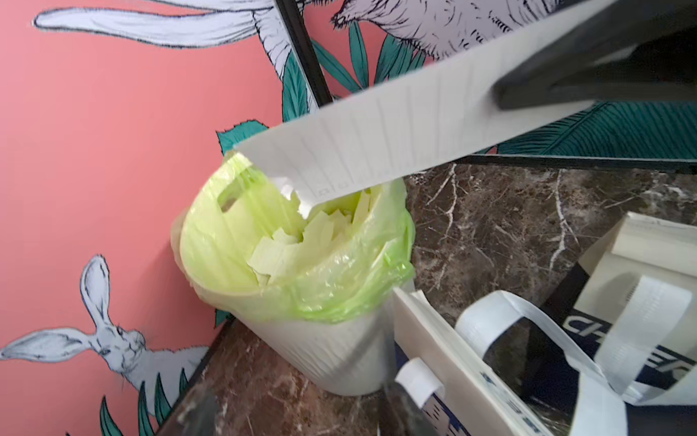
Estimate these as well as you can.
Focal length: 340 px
Is the spot at <554, 348> in excess of 700 millimetres from the lens? no
how far between the spot at <671, 142> and the spot at <554, 348>
Use millimeters. I get 501 millimetres.
Compute the depth of the spot at <678, 251> in camera coordinates. Use millimeters. 257 millimetres or so.
Identify the one closer to the camera: the spot at <678, 45> or the spot at <160, 214>. The spot at <678, 45>.
Is the spot at <50, 403> nearer to the camera than the spot at <671, 142>, or the other way round? Pretty sure it's the spot at <50, 403>.
